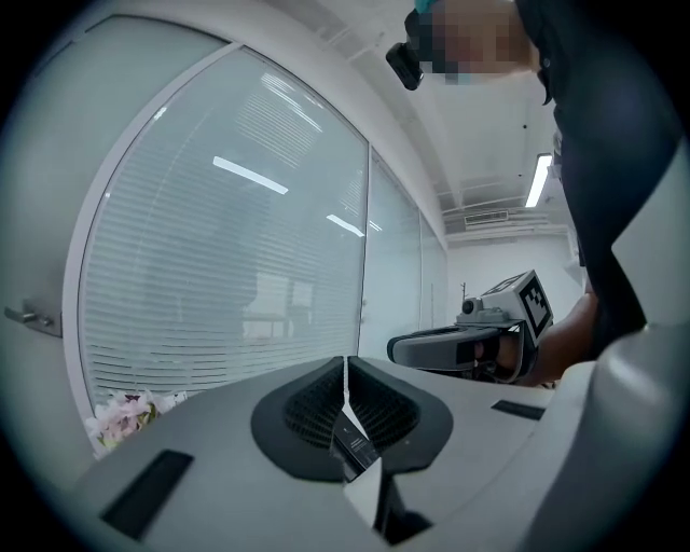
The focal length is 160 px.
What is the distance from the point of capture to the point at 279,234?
567mm

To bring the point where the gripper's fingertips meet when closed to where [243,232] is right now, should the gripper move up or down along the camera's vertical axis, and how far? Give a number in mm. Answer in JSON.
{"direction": "up", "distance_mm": 197}

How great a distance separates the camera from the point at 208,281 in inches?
15.31

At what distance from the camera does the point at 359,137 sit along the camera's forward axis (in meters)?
0.992

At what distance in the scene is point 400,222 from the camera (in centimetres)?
136.1

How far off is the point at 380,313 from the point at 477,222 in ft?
10.755

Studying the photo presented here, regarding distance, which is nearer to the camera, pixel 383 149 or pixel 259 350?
pixel 259 350

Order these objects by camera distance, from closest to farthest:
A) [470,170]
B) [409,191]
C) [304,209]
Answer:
[304,209], [409,191], [470,170]

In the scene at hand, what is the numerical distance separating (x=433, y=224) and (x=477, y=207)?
1.474 m

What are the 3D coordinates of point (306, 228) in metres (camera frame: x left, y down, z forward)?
(0.158, -0.204, 0.656)

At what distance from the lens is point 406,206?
1545 millimetres

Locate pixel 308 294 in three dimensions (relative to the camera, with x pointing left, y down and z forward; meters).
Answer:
(0.146, 0.075, 0.655)

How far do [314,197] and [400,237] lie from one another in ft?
2.926

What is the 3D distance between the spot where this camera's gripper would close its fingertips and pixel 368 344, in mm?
875

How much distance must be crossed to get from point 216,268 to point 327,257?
448 millimetres

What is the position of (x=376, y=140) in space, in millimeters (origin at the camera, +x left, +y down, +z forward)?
(-282, -1189, 1165)

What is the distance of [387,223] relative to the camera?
46.30 inches

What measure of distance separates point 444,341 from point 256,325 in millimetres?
537

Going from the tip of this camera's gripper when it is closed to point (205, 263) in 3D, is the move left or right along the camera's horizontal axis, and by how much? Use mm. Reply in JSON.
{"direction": "left", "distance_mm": 406}

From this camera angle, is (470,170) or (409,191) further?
(470,170)

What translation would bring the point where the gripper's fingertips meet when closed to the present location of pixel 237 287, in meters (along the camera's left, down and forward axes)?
(0.340, -0.020, 0.344)

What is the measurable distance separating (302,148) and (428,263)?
1874 mm

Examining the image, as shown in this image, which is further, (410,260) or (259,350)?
(410,260)

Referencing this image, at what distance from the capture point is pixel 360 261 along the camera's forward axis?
0.915 metres

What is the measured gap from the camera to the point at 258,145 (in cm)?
48.1

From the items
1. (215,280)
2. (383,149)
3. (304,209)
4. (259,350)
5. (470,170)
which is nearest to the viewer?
(215,280)

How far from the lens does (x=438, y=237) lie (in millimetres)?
2541
